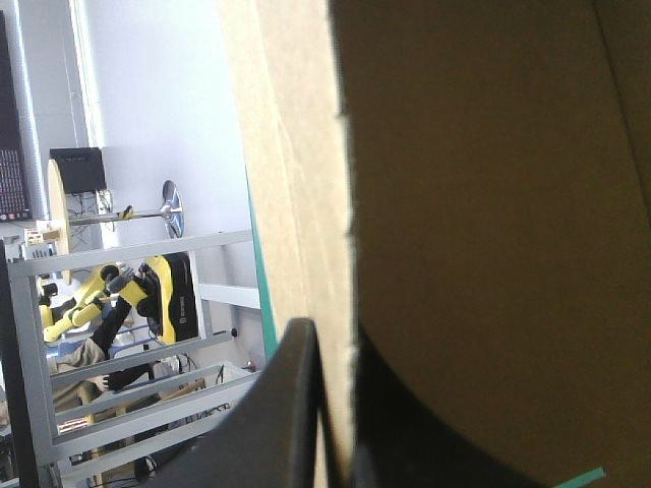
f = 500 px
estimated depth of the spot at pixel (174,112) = 2.84 metres
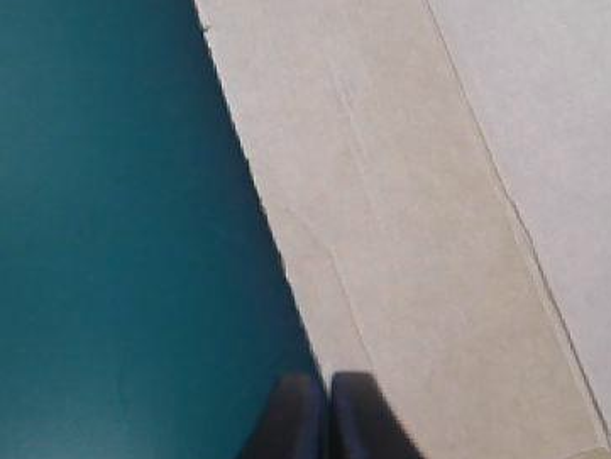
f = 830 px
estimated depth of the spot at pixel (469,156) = 0.31 metres
